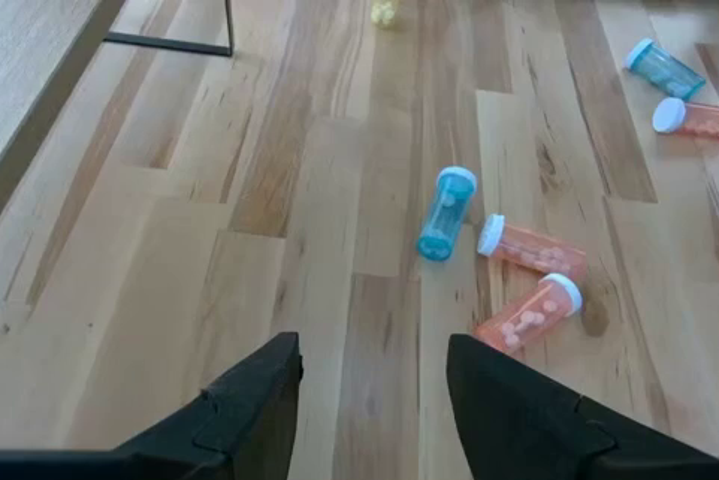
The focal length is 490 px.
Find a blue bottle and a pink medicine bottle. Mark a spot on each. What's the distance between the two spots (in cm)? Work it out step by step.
Blue bottle: at (456, 178), depth ~ 32.1 cm
Pink medicine bottle: at (532, 314), depth ~ 28.6 cm
Offset in the image plane ~ 9.5 cm
Depth offset = 32.1 - 28.6 = 3.5 cm
Distance = sqrt(offset in the image plane**2 + depth offset**2) = sqrt(9.5**2 + 3.5**2) = 10.1 cm
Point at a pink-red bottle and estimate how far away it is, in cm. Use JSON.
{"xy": [682, 118], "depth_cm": 37.8}
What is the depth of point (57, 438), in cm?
24.4
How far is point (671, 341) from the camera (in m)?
0.298
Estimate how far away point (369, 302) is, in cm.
29.6
